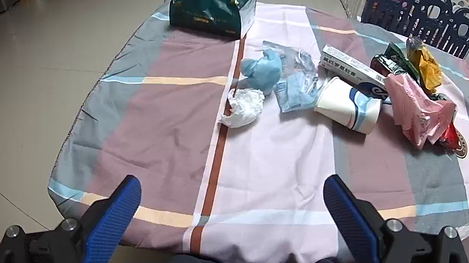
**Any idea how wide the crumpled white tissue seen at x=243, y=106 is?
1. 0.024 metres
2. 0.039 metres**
2. 0.039 metres

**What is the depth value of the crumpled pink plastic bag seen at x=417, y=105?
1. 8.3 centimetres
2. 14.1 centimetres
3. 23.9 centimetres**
3. 23.9 centimetres

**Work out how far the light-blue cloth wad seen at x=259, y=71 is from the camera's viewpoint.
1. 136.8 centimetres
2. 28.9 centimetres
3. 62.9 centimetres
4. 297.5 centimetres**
2. 28.9 centimetres

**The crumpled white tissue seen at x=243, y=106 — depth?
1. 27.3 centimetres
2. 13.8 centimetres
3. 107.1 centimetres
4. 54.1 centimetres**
1. 27.3 centimetres

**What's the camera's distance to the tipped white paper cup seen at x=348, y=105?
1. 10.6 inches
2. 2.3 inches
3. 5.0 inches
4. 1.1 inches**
1. 10.6 inches

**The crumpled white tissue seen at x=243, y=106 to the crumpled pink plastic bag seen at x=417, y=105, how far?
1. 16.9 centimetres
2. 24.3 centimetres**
2. 24.3 centimetres

